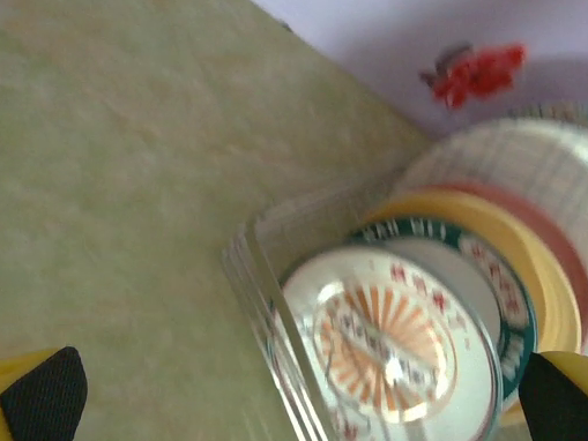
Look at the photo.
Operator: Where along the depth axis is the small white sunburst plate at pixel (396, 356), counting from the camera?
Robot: Approx. 33.9 cm.
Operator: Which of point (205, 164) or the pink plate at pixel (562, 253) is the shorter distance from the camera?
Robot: The pink plate at pixel (562, 253).
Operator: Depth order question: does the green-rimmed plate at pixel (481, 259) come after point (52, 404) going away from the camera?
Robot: Yes.
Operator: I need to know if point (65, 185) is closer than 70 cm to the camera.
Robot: Yes.
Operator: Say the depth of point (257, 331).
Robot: Approx. 39.9 cm.
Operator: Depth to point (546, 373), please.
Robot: Approx. 8.5 cm.
